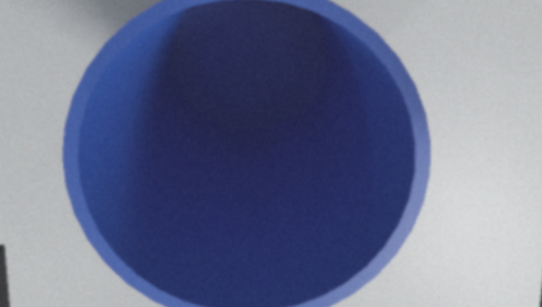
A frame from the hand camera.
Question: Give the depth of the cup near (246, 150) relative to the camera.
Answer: 23.3 centimeters

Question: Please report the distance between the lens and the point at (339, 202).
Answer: 19.4 centimeters

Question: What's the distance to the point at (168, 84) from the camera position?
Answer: 22.9 centimeters

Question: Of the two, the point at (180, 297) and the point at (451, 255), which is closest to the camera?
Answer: the point at (180, 297)

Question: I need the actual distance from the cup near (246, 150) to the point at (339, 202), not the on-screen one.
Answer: 4.6 centimeters

